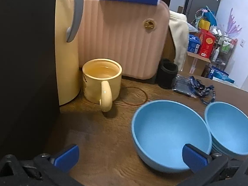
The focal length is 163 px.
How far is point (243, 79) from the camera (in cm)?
143.8
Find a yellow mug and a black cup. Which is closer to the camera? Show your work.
Yellow mug: pixel (101, 82), depth ≈ 35.1 cm
Black cup: pixel (168, 74), depth ≈ 45.3 cm
Comparison: 35.1 < 45.3
Answer: yellow mug
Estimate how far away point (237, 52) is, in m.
1.614
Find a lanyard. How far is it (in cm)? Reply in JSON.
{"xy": [195, 89], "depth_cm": 49.2}
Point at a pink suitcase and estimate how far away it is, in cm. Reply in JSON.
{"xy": [123, 36], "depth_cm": 39.9}
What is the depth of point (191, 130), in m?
0.322
